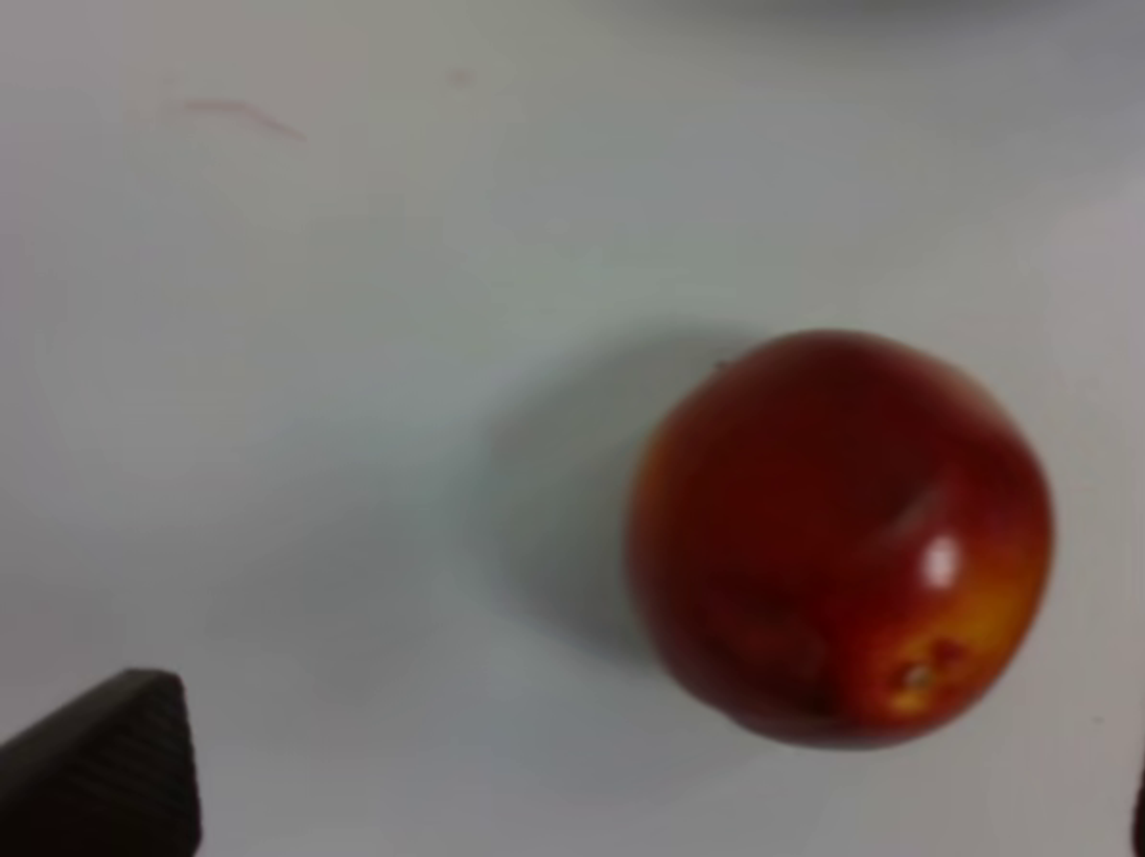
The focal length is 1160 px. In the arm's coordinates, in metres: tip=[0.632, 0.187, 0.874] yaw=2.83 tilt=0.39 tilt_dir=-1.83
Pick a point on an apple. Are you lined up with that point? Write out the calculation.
Apple: at (841, 516)
Going straight down, the gripper lands at: (653, 657)
Error right in the picture: about 0.026 m
Error up in the picture: about 0.022 m
Picture right, in the arm's axes = (cos(yaw), sin(yaw)) = (cos(2.83), sin(2.83)) = (-0.952, 0.307)
Picture up, in the arm's axes = (-sin(yaw), cos(yaw)) = (-0.307, -0.952)
Move = error right * picture right + error up * picture up = 0.026 * (-0.952, 0.307) + 0.022 * (-0.307, -0.952) = (-0.032, -0.013) m
Target = tip + move = (0.632, 0.187) + (-0.032, -0.013) = (0.600, 0.174) m
Distance to move = sqrt((-0.032)^2 + (-0.013)^2) = 0.035 m
Lined up (within 0.02 m)? 0.035 >= 0.02, so no
